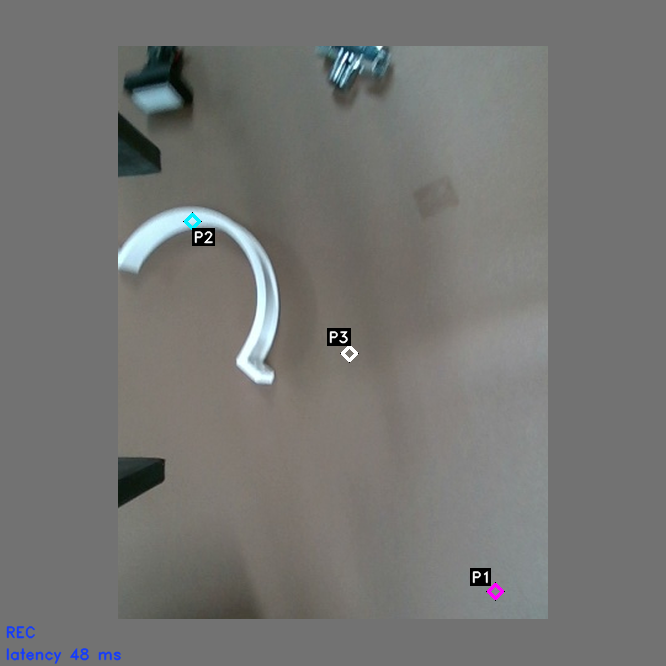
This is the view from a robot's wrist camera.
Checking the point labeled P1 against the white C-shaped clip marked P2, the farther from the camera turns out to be the white C-shaped clip marked P2.
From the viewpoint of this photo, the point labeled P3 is 38 cm away.
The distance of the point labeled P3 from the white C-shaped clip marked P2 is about 18 cm.
